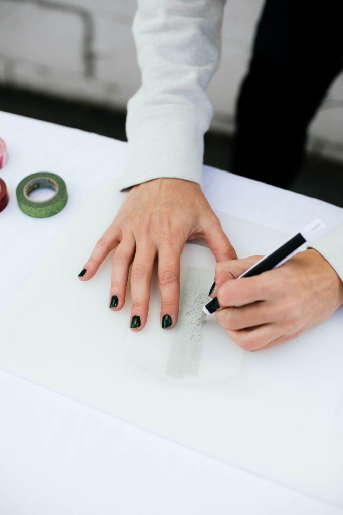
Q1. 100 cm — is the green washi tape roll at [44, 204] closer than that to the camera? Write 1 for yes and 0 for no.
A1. 1

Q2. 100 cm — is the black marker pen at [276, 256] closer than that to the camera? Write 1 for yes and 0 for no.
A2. 1

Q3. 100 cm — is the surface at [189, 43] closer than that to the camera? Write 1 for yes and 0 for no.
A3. 1

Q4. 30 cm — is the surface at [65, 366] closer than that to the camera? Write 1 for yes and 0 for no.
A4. 0

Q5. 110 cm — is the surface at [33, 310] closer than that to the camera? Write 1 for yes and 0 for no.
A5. 1

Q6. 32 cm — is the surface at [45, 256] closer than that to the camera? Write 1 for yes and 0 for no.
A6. 0

